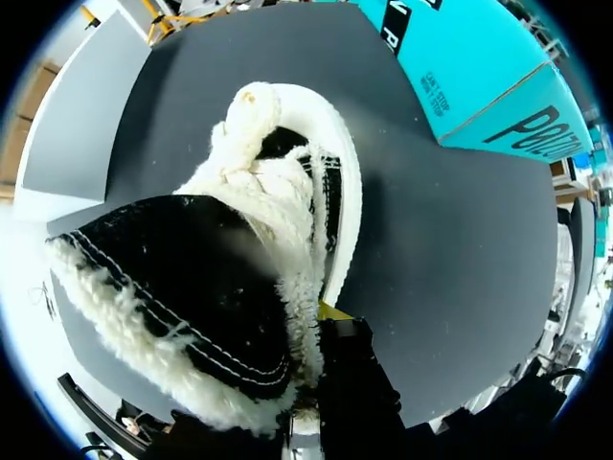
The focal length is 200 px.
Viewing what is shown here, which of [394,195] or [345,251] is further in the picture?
[394,195]

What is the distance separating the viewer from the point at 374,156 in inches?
6.37

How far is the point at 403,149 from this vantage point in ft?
0.530

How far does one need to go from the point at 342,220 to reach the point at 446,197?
12.5 centimetres

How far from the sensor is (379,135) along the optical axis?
0.533 ft

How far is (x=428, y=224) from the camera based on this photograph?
15.9cm

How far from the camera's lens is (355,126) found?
16.3 cm

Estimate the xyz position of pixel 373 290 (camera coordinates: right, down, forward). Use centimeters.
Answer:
(5.5, 5.2, 15.7)

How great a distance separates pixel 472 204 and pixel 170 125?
33.4cm

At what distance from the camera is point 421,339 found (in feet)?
0.507

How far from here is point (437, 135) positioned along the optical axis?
15.4 cm

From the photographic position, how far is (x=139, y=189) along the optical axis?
163mm

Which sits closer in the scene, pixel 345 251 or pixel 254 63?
pixel 345 251

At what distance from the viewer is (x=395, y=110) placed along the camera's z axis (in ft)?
0.535

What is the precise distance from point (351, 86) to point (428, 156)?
0.103 meters

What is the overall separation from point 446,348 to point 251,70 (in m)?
0.372

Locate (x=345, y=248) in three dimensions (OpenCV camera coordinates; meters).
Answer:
(0.022, 0.012, 0.117)

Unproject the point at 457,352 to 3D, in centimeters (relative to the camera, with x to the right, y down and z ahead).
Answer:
(17.5, 14.5, 15.4)

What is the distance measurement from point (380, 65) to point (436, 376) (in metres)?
0.366

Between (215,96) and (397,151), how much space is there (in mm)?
192

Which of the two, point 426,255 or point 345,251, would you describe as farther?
point 426,255
